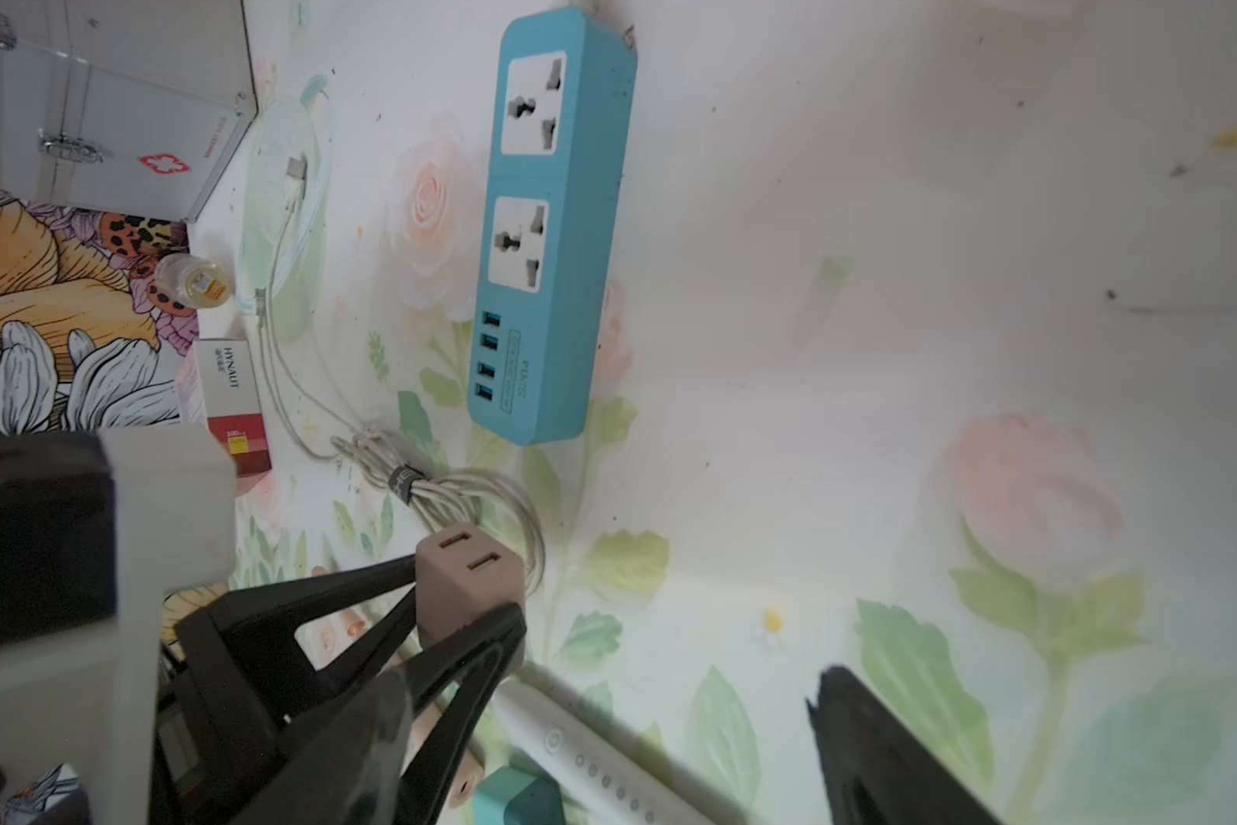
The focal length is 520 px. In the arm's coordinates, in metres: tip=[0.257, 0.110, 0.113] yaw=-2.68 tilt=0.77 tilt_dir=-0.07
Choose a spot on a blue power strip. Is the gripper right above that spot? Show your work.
Blue power strip: pixel (567, 71)
Spot straight below the gripper: (820, 527)
Gap right in the picture ≈ -0.091 m
Gap up in the picture ≈ 0.154 m
Picture right, in the arm's axes = (cos(yaw), sin(yaw)) = (cos(-2.68), sin(-2.68)) = (-0.895, -0.445)
Picture up, in the arm's axes = (-sin(yaw), cos(yaw)) = (0.445, -0.895)
Move = gap right * picture right + gap up * picture up = -0.091 * (-0.895, -0.445) + 0.154 * (0.445, -0.895) = (0.150, -0.097) m
Goal = tip + move = (0.257, 0.110) + (0.150, -0.097) = (0.407, 0.013) m
Length of the move = sqrt(0.150^2 + (-0.097)^2) = 0.179 m
Lined up (within 0.02 m)? 0.179 >= 0.02, so no
